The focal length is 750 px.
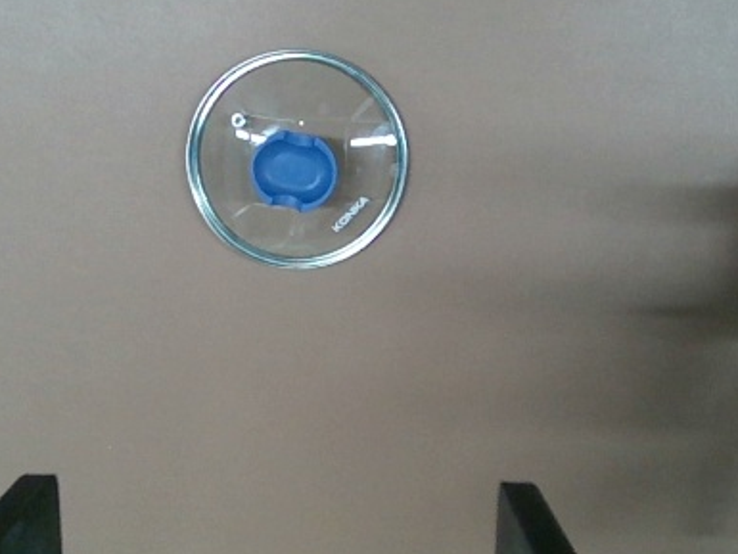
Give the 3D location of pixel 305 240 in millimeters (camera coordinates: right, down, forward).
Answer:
(-51, -30, 595)

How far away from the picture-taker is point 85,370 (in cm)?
61.7

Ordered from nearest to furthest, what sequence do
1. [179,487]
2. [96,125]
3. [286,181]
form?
1. [286,181]
2. [96,125]
3. [179,487]

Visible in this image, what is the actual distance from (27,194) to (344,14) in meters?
0.29

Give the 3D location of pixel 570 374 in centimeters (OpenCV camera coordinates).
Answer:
(16.7, 8.1, 63.4)

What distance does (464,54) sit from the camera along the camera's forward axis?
1.843ft

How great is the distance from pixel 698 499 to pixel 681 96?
1.141ft

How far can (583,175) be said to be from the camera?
59.0 centimetres

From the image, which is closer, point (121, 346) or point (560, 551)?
point (560, 551)

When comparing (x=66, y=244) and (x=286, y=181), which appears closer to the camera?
(x=286, y=181)

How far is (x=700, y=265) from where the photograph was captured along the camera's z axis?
0.61 m

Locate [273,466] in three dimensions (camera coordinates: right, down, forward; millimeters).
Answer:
(-84, 164, 647)

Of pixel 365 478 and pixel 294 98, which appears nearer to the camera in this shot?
pixel 294 98

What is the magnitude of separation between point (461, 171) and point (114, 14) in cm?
29.2

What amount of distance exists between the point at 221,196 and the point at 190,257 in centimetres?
5.7

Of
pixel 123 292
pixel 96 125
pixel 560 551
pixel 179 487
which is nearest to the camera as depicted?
pixel 560 551

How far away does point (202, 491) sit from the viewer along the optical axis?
2.135 feet

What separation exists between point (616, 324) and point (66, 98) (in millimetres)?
477

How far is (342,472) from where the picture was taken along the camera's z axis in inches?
25.61

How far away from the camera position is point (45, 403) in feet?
2.04

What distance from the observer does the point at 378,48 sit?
0.56m

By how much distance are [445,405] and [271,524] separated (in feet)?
0.62

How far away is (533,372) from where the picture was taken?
63.3 cm
